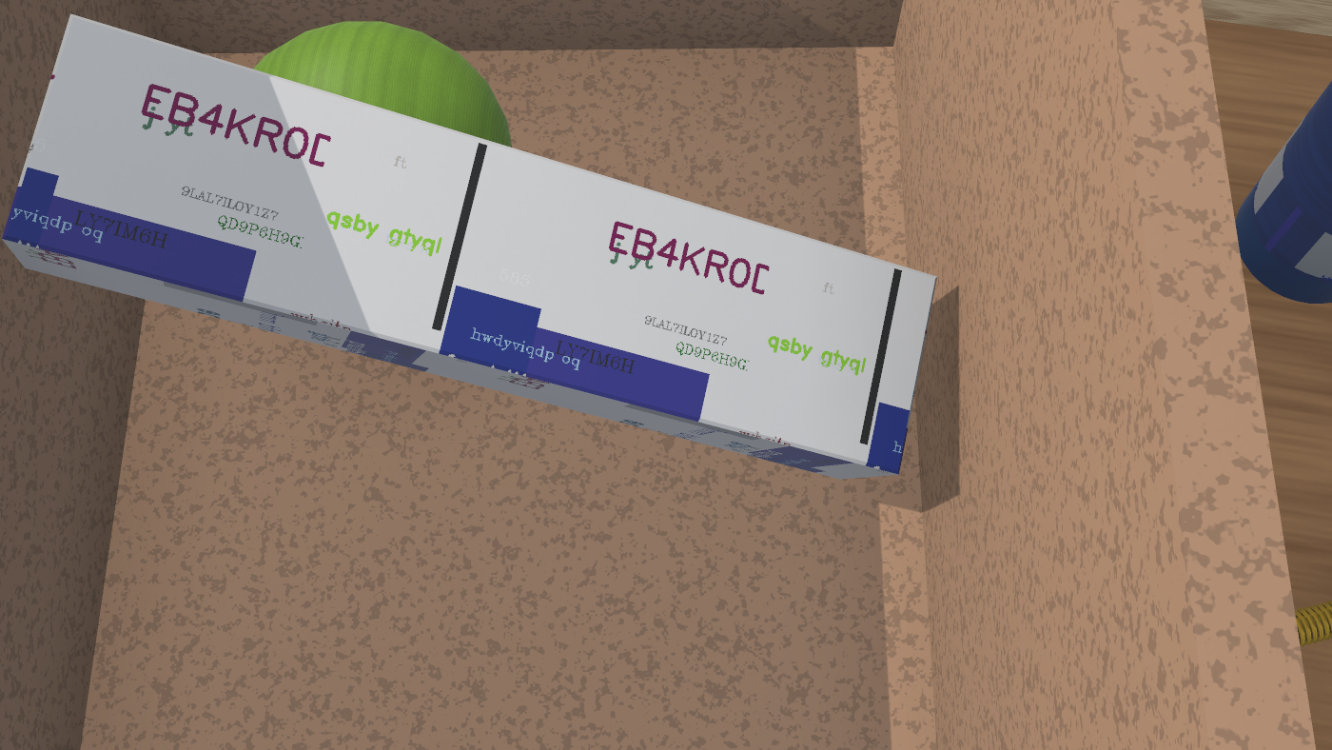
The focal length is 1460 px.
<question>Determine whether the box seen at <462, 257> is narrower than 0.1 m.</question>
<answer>yes</answer>
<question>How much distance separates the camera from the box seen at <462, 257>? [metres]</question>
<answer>Maybe 0.320 m.</answer>
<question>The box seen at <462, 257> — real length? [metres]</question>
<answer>It comes to about 0.201 m.</answer>
